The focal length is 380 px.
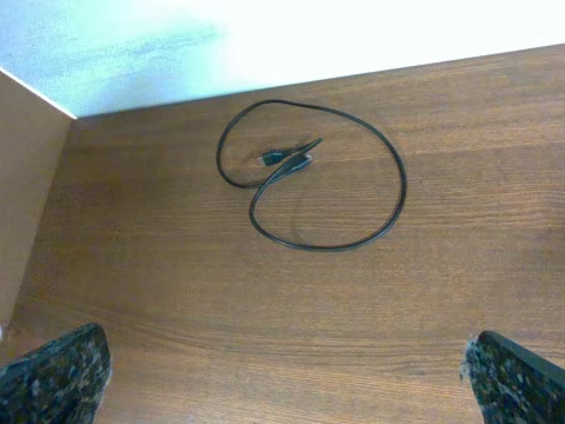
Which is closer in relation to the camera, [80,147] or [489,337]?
[489,337]

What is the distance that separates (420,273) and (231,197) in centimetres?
29.7

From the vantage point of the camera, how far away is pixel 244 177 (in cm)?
59.5

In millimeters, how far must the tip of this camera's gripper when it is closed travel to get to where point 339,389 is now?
392

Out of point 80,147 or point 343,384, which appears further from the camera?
point 80,147

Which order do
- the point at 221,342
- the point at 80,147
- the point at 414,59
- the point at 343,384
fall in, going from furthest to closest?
the point at 80,147, the point at 414,59, the point at 221,342, the point at 343,384

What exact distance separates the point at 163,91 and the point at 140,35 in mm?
127

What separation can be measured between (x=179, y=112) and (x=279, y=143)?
0.22m

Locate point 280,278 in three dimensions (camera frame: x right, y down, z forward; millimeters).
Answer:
(-2, 89, 515)

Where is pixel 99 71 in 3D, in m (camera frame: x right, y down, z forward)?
(-0.309, -0.238, 0.655)

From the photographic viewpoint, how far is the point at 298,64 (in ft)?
1.92

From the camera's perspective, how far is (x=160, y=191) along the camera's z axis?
2.121 feet

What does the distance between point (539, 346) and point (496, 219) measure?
144mm

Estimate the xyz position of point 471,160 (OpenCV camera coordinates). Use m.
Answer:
(0.241, -0.065, 0.477)

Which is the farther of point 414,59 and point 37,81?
point 37,81

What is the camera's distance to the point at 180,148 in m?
0.66

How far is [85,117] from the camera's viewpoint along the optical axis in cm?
79.0

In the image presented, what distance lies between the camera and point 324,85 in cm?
60.1

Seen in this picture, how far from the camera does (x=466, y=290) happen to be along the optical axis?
427 millimetres

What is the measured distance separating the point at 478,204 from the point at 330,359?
0.26 m

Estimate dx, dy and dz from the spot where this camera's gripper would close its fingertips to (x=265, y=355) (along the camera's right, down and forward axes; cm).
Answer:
(-2.4, 14.8, 39.1)

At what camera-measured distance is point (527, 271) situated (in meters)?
0.41

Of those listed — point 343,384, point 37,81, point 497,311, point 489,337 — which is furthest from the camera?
point 37,81

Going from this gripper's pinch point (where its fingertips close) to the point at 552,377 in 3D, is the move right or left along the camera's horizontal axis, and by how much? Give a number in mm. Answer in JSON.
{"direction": "right", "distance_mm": 47}

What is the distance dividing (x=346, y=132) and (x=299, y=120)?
0.267ft

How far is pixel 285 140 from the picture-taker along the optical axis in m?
0.59

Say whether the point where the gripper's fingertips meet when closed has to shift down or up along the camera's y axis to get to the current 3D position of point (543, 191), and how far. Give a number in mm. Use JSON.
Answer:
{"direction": "up", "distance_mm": 58}
